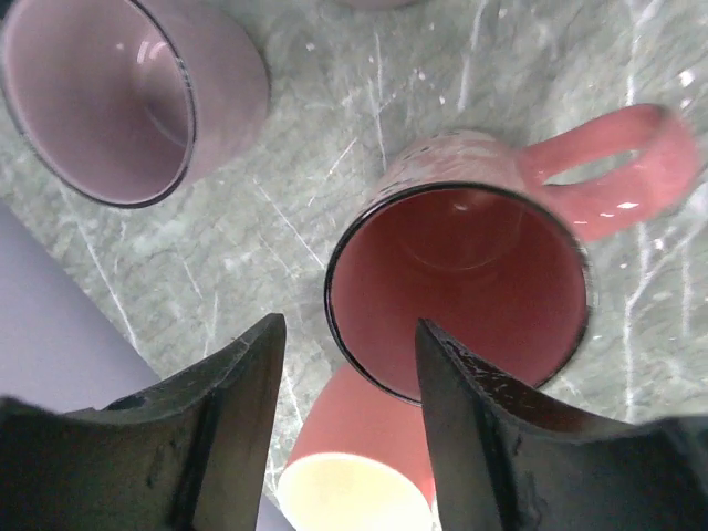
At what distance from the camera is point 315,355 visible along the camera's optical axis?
317 millimetres

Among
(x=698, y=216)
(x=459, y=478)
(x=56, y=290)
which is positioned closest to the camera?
(x=459, y=478)

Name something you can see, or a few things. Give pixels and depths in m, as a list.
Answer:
- mauve mug [123,94]: 0.231 m
- table [221,254]: 0.297 m
- salmon mug [364,465]: 0.215 m
- red-pink mug [465,281]: 0.243 m

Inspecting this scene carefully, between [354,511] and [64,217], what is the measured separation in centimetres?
28.2

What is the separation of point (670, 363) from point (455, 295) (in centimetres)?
14.7

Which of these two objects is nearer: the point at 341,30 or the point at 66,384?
the point at 341,30

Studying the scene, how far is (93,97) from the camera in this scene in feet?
0.693

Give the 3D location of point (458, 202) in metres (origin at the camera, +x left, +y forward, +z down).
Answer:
(-0.058, 0.239, -0.036)

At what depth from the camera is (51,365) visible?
0.334 metres

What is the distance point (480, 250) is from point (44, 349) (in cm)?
33.4

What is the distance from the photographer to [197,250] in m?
0.300

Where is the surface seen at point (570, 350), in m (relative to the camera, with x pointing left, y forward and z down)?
(-0.072, 0.142, 0.027)

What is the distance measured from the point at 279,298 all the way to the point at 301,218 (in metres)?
0.063

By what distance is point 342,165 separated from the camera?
0.822ft

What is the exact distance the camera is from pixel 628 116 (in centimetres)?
11.8

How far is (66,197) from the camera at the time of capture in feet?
0.999

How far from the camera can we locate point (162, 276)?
12.45 inches

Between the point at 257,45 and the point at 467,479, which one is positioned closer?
the point at 467,479
